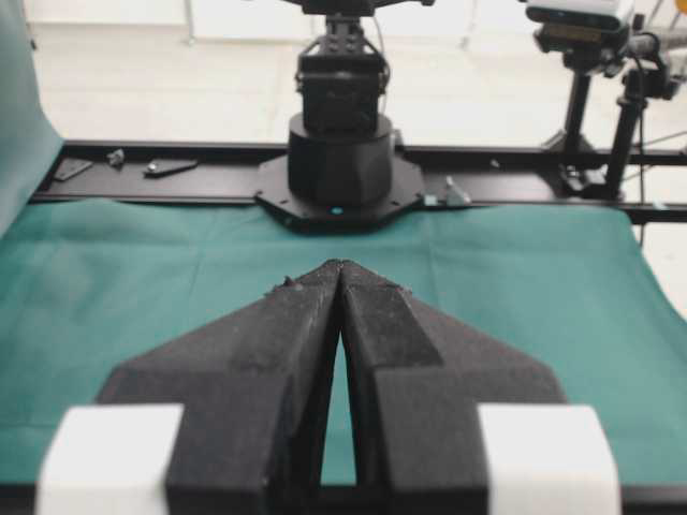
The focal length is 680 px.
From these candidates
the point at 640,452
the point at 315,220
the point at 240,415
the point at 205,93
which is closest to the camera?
the point at 240,415

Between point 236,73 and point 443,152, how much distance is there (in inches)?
94.79

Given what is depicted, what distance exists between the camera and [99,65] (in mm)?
3052

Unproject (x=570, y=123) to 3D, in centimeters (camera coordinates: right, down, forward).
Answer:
(29.3, -15.8, 83.6)

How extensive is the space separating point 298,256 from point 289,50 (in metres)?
2.912

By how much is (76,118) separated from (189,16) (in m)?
1.015

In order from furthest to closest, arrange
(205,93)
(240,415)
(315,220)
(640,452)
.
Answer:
(205,93)
(315,220)
(640,452)
(240,415)

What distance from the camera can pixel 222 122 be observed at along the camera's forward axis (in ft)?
8.779

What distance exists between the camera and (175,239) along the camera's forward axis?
63.4 cm

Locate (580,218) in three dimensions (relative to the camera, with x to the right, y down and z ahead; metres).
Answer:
(0.256, -0.036, 0.702)

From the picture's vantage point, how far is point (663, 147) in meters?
0.965

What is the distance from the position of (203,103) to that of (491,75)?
1.408m

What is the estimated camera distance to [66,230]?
2.063 ft

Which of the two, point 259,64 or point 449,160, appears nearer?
point 449,160

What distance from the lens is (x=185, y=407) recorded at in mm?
56

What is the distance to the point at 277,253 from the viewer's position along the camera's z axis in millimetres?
627

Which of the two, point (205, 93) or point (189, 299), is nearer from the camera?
point (189, 299)

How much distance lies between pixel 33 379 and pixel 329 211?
31.1 cm

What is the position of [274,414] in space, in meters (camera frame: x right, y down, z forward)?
(-0.005, 0.013, 0.056)

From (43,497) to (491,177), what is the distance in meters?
0.785

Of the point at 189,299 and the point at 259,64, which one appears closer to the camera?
the point at 189,299

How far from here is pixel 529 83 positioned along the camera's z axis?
10.635ft

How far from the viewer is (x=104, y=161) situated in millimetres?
767
